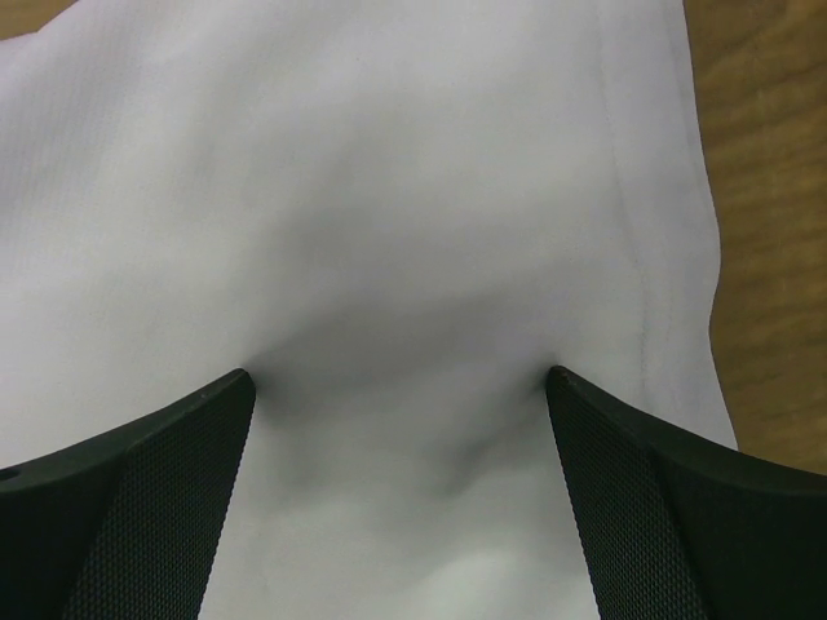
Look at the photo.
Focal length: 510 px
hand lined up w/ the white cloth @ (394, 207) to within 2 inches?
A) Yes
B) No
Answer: A
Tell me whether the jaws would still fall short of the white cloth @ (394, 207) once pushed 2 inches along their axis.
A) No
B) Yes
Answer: A
